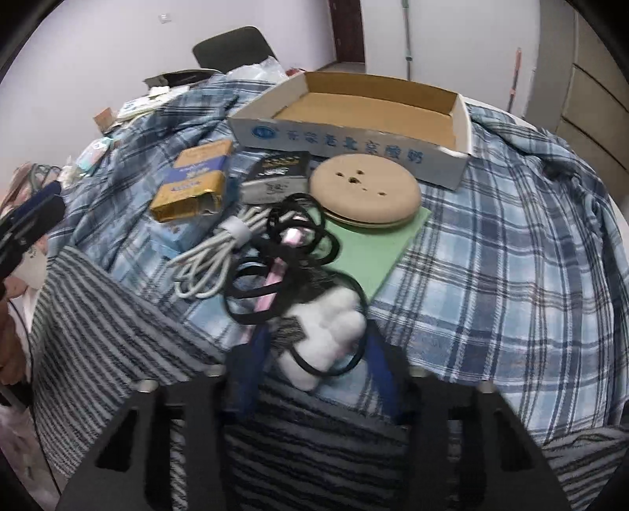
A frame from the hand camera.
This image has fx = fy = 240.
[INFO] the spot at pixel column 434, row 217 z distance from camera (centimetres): 17
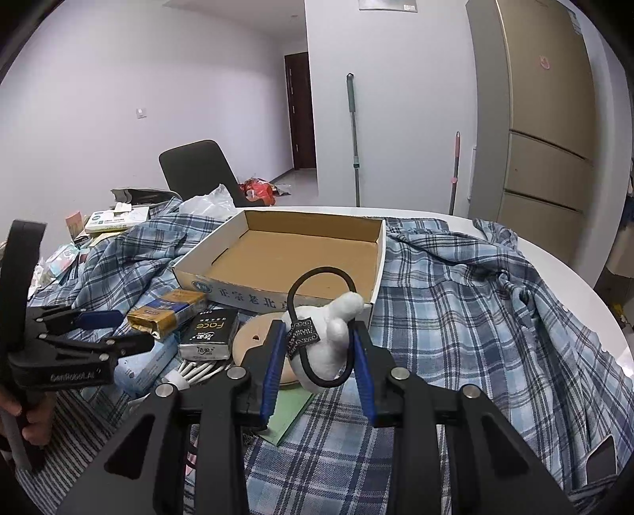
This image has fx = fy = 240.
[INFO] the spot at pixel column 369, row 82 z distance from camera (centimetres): 104
